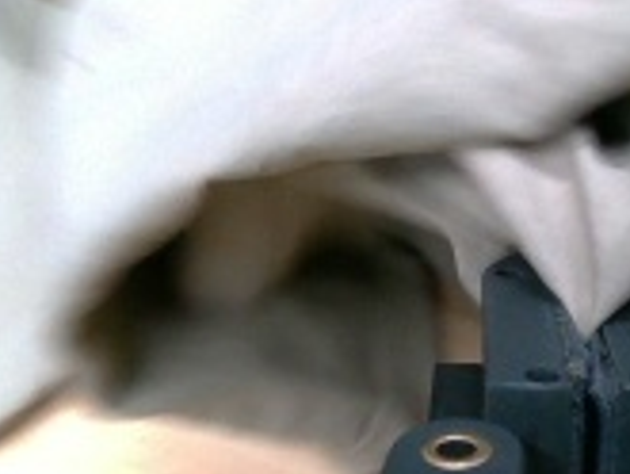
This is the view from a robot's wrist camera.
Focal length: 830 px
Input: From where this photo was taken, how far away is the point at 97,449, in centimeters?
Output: 20.5 cm
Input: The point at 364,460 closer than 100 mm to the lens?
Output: no
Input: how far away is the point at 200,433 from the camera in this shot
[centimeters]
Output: 20.1 cm
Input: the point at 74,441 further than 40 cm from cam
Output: no
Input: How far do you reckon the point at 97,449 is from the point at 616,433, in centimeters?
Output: 15.5 cm
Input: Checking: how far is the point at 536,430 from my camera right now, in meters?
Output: 0.078 m
